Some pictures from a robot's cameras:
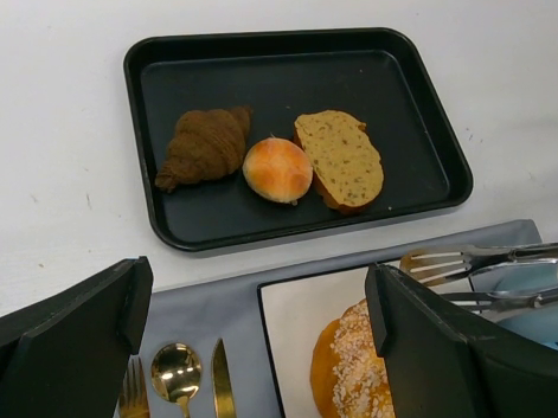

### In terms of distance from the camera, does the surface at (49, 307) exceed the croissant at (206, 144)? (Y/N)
N

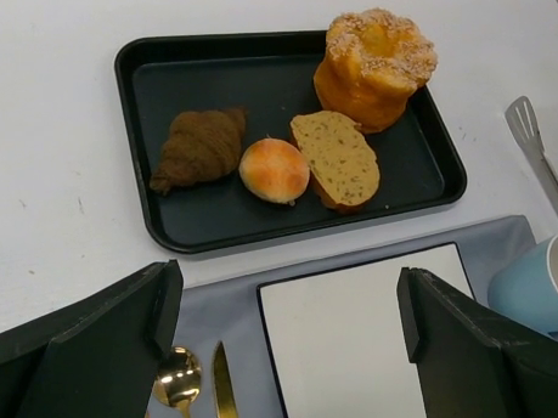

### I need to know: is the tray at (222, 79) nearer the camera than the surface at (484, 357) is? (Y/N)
N

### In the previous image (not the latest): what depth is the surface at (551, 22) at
0.687 m

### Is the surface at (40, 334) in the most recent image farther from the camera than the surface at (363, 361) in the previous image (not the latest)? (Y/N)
N

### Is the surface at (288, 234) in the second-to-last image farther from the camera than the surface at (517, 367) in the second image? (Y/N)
Y

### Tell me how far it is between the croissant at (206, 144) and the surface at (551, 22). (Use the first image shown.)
0.576 m

